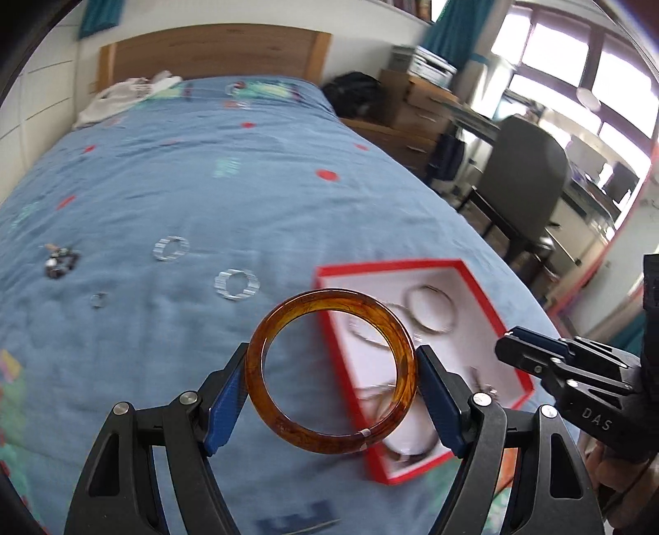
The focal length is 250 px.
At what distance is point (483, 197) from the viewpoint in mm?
978

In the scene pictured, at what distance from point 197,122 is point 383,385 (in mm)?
837

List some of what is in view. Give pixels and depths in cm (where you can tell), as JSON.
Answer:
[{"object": "chair", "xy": [523, 181], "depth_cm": 75.1}, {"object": "amber bangle", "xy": [263, 353]}, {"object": "small ring", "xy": [98, 299]}, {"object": "red box", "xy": [486, 300], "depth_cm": 27.8}, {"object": "bead bracelet", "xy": [61, 259]}]

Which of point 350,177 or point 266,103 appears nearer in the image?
point 350,177

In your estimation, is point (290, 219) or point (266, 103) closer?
point (290, 219)

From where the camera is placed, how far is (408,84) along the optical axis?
1204 mm

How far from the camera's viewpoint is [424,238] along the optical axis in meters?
0.392

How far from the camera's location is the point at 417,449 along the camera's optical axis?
0.592ft

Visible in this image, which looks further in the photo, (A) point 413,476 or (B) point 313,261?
(B) point 313,261

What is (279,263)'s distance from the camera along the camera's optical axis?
0.922 ft

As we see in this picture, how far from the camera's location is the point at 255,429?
0.541ft

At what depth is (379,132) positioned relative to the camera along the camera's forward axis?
1.448 meters

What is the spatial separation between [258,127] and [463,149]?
4.806 feet

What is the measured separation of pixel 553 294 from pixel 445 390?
1.632 m

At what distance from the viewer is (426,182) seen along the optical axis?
6.066ft

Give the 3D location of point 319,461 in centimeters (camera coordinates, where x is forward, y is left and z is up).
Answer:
(16.1, 1.1, -14.1)

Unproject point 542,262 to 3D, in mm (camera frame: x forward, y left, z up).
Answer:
(1016, -1105, 94)

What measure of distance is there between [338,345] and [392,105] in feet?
5.771
